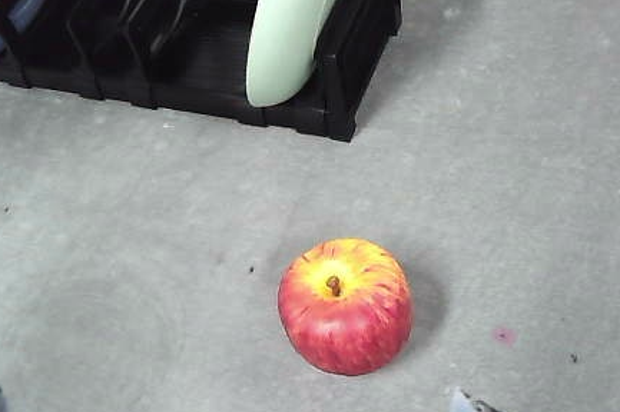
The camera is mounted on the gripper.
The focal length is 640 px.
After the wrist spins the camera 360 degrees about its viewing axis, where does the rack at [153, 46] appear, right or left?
left
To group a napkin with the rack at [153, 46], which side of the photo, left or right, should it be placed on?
left
